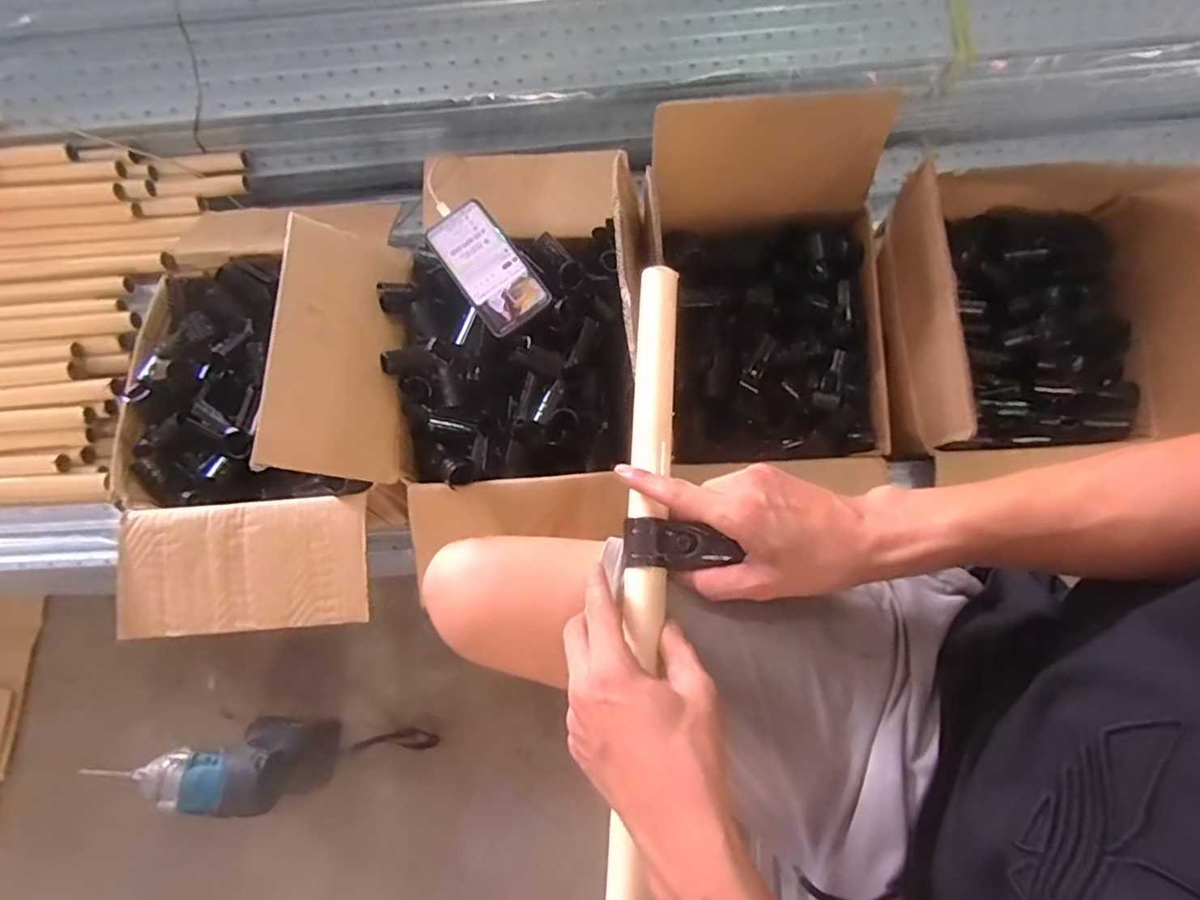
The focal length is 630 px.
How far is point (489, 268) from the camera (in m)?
0.693
